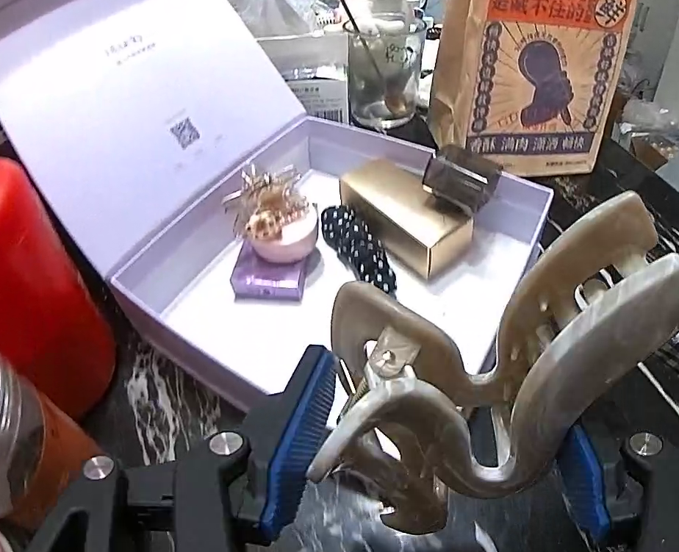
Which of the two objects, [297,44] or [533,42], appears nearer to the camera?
[533,42]

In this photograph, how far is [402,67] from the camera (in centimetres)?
47.2

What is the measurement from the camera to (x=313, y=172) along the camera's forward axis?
0.412 meters

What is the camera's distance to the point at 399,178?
336 mm

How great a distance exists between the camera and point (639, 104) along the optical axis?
4.332 feet

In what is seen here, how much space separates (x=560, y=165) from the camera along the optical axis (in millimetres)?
385

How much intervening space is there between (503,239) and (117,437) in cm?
31.8

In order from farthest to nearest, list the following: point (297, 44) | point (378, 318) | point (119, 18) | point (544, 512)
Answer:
point (297, 44) > point (119, 18) > point (544, 512) > point (378, 318)

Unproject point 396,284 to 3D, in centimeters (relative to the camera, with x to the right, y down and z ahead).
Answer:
(3.8, 0.5, 30.1)

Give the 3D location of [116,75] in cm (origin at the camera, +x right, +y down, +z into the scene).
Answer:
(-17.0, -13.8, 27.7)

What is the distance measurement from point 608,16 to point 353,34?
25.7 cm

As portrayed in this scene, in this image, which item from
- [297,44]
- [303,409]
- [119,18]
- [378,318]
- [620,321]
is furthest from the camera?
[297,44]

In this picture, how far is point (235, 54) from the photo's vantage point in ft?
1.118

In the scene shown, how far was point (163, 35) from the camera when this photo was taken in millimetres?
301

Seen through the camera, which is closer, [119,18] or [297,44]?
[119,18]

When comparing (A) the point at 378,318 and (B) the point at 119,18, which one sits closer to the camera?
(A) the point at 378,318

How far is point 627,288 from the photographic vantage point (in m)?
0.068

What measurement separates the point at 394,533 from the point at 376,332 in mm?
151

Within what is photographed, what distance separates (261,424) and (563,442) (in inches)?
2.51

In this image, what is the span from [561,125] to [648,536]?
38.4 cm

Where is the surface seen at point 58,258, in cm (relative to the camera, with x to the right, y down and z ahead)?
(-16.9, -0.6, 23.1)

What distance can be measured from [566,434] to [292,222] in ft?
0.828

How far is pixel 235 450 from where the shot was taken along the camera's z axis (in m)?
0.081
